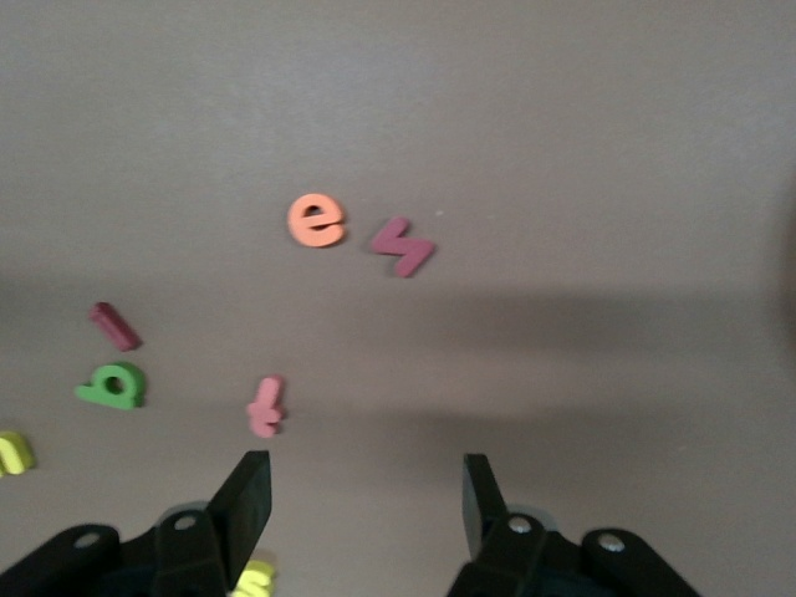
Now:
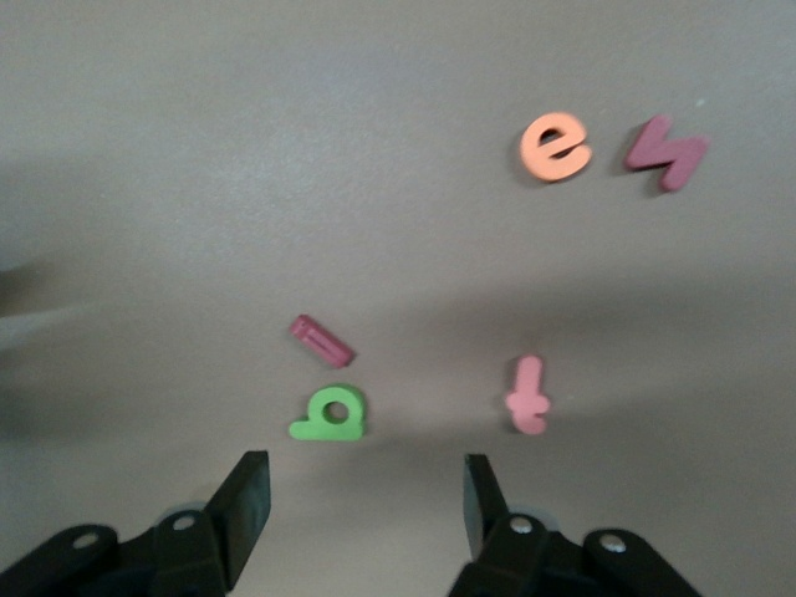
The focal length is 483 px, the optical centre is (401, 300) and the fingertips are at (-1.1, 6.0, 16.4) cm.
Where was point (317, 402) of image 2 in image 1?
[101, 374]
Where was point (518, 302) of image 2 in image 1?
[274, 332]
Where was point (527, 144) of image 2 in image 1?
[293, 214]
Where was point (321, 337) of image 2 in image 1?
[115, 323]
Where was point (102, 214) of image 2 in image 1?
out of view
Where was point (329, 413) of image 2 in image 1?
[109, 384]
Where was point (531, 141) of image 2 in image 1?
[297, 212]
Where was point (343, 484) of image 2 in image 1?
[114, 441]
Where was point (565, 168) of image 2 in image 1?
[321, 239]
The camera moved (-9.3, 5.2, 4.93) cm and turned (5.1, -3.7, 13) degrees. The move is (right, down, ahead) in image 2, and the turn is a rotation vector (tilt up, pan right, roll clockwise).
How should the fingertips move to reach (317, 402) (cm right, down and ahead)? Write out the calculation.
In image 1: (101, 374)
Lens distortion: small
Corrected for the turn = (101, 374) rotated by (-5.1, 3.7, -13) degrees = (164, 477)
Parallax in x = 164 - 317 = -153 px
Pixels from centre = 164 - 401 = -237 px
Depth = (focal length * move right - pixels from centre * move ahead) / parallax = (483 * (-9.3) - (-237) * 4.93) / (-153) = (-4491.9 - (-1168.41)) / (-153) = -3323.49 / (-153) = 21.7 cm
Right of the camera = (x - centre x) * depth / focal length = (317 - 401) * 21.7 / 483 = -3.8 cm
Down from the camera = (y - centre y) * depth / focal length = (402 - 300) * 21.7 / 483 = 4.6 cm
Offset = (right, down, depth) - fingertips = (-3.8, 4.6, 21.7) - (-1.1, 6.0, 16.4) = (-2.7, -1.4, 5.3) cm
Between the fingers? no
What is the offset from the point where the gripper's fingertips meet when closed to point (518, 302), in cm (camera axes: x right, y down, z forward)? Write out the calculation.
In image 1: (274, 332)
Lens distortion: small
Corrected for the turn = (274, 332) rotated by (-5.1, 3.7, -13) degrees = (320, 399)
Parallax in x = 320 - 518 = -198 px
Pixels from centre = 320 - 401 = -81 px
Depth = (focal length * move right - pixels from centre * move ahead) / parallax = (483 * (-9.3) - (-81) * 4.93) / (-198) = (-4491.9 - (-399.33)) / (-198) = -4092.57 / (-198) = 20.7 cm
Right of the camera = (x - centre x) * depth / focal length = (518 - 401) * 20.7 / 483 = 5.0 cm
Down from the camera = (y - centre y) * depth / focal length = (302 - 300) * 20.7 / 483 = 0.1 cm
Offset = (right, down, depth) - fingertips = (5.0, 0.1, 20.7) - (-1.1, 6.0, 16.4) = (6.1, -5.9, 4.3) cm
Between the fingers? no
